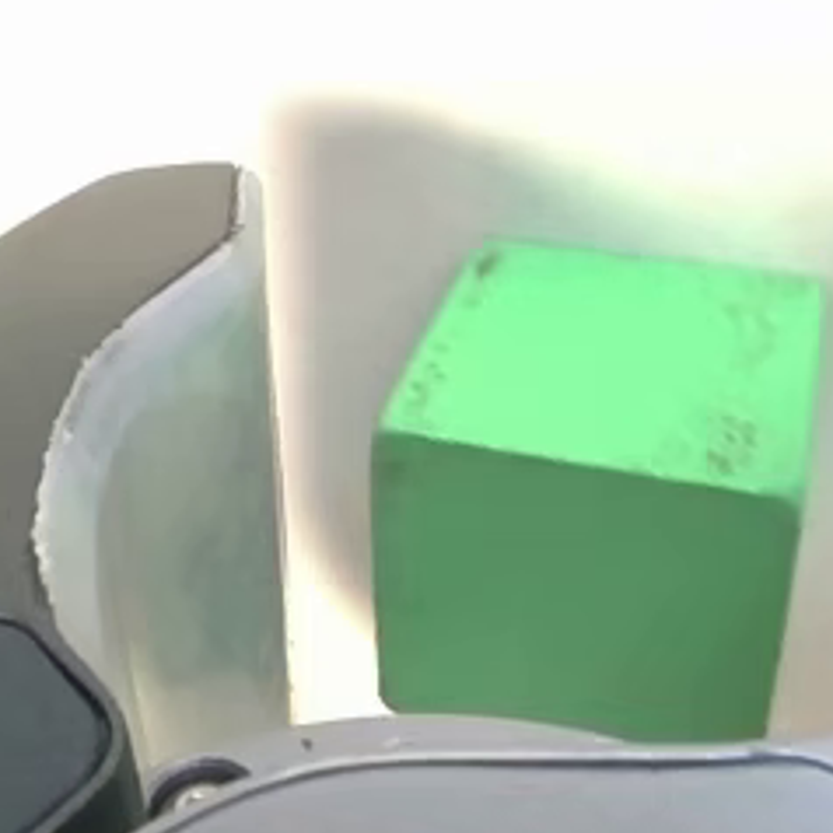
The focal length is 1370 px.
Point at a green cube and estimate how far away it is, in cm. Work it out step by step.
Position in the image: (589, 463)
Edges: (371, 463), (798, 518)
Span in the image = sqrt((798 - 371)^2 + (518 - 463)^2) = 431 px
Actual span: about 4.0 cm
Distance from the camera = focal length * actual span / span in the image = 1370 * 4.0 / 431 = 12.7 cm
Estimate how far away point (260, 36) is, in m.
0.164
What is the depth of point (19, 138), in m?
0.185
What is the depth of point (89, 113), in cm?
17.9
